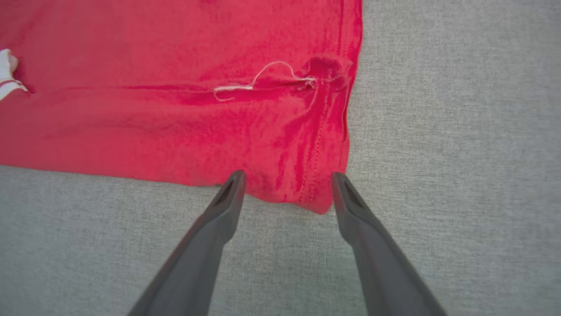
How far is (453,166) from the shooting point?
11.8cm

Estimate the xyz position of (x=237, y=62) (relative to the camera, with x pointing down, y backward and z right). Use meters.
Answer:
(-0.064, -0.147, -0.029)

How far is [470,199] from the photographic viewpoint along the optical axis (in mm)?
114

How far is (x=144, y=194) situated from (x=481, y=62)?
235 millimetres

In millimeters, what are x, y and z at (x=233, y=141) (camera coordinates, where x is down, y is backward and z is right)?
(-10, -137, -29)

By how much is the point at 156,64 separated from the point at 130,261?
0.137m

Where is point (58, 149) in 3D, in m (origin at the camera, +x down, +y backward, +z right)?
(-0.006, -0.157, -0.168)

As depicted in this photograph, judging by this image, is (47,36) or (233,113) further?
(47,36)

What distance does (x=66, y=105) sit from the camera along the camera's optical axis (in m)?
0.157

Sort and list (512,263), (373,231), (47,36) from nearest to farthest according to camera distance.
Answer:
1. (373,231)
2. (512,263)
3. (47,36)

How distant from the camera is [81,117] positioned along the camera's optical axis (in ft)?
0.501

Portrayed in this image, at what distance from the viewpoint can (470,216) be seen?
11.2 cm

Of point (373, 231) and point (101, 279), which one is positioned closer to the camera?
point (373, 231)

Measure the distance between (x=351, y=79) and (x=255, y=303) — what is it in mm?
145

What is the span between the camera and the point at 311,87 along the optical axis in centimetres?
13.4

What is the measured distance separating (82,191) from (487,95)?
27.9 cm

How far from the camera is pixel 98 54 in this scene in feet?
0.541

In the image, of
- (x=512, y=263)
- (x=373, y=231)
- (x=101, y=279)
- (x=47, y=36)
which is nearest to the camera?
(x=373, y=231)

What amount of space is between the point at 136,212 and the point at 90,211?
0.038 m

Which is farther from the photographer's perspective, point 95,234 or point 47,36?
point 47,36

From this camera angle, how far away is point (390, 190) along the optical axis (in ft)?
0.396

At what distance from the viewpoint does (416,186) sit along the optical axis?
0.119 metres

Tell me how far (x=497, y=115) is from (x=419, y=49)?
0.197 feet
